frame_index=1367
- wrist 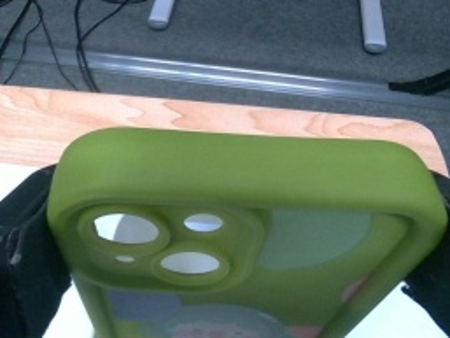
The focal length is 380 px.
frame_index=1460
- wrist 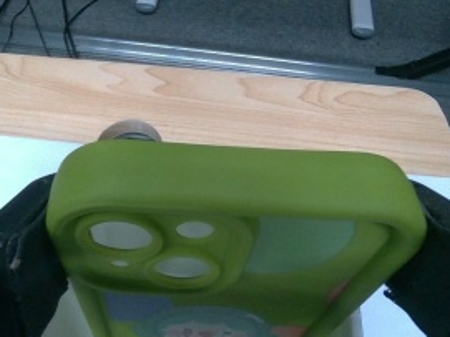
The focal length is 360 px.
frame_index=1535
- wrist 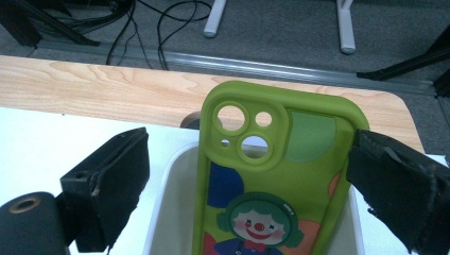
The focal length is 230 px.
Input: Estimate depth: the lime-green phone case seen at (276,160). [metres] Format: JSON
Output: {"value_m": 0.110}
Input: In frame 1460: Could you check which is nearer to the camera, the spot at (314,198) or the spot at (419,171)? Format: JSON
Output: {"value": "spot at (314,198)"}
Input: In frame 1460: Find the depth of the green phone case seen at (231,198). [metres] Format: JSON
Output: {"value_m": 0.064}
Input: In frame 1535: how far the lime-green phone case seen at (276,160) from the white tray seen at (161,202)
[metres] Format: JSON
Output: {"value_m": 0.061}
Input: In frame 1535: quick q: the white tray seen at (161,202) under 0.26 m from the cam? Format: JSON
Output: {"value": true}
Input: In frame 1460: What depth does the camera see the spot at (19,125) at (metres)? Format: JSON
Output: {"value_m": 0.266}
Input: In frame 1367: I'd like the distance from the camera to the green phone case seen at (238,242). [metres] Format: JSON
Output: {"value_m": 0.075}
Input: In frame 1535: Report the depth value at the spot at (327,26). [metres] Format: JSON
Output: {"value_m": 1.332}
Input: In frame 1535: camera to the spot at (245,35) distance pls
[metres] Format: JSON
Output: {"value_m": 1.302}
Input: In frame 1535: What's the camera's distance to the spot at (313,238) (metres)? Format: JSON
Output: {"value_m": 0.127}
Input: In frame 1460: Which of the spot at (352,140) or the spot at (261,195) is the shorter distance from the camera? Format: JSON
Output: {"value": "spot at (261,195)"}
